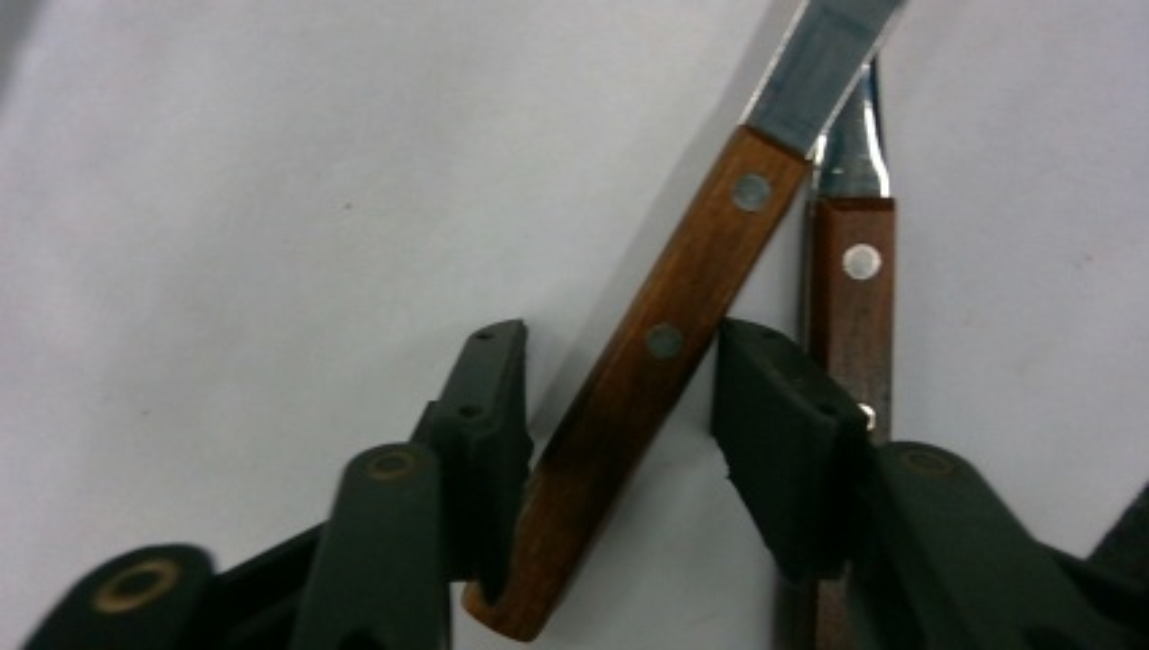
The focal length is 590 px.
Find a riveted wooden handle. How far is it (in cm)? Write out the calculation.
Location: (659, 342)
Endpoints: (596, 363), (671, 407)
Size in the image = sqrt((671 - 596)^2 + (407 - 363)^2) = 87 px
Real size: about 1.5 cm
Depth = focal length * real size / size in the image = 590 * 1.5 / 87 = 10.2 cm
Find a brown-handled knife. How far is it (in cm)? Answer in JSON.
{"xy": [852, 209], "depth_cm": 9.9}
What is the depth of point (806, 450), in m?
0.07
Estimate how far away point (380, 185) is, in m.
0.11
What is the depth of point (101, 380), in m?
0.11
